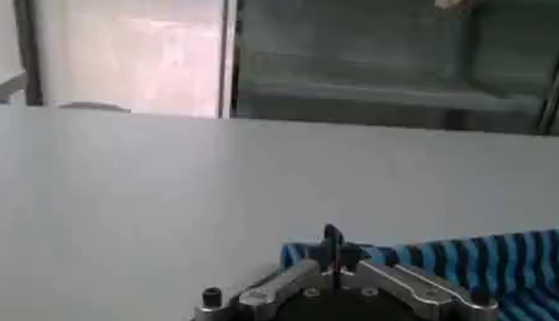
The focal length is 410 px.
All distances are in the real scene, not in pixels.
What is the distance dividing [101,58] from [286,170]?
138.4 cm

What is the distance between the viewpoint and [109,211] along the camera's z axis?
321 mm

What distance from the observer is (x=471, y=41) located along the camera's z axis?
1496mm

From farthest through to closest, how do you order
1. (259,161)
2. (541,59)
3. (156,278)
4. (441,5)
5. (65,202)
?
(541,59) > (441,5) > (259,161) > (65,202) > (156,278)

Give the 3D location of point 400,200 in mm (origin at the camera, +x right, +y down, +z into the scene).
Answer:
(118, 39, 388)

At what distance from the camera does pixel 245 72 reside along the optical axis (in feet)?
3.76

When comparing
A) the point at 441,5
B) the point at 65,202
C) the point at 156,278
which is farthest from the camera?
the point at 441,5

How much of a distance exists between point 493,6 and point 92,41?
1487 millimetres

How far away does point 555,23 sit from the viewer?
4.714 ft

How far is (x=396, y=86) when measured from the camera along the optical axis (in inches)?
48.40

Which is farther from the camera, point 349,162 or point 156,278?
point 349,162

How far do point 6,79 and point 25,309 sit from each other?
523 millimetres

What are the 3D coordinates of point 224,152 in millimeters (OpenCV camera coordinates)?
(-59, -9, 453)

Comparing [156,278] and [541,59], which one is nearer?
[156,278]

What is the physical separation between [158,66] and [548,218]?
147.0 centimetres

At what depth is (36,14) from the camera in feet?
4.87

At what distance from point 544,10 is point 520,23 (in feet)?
0.35

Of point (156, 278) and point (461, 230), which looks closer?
point (156, 278)

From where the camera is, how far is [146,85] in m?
1.61

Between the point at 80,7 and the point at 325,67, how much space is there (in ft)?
3.00

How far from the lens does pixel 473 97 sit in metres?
1.24

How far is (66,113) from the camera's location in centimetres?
51.2

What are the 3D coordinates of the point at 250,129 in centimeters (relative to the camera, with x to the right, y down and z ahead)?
(-3.6, -4.1, 53.0)
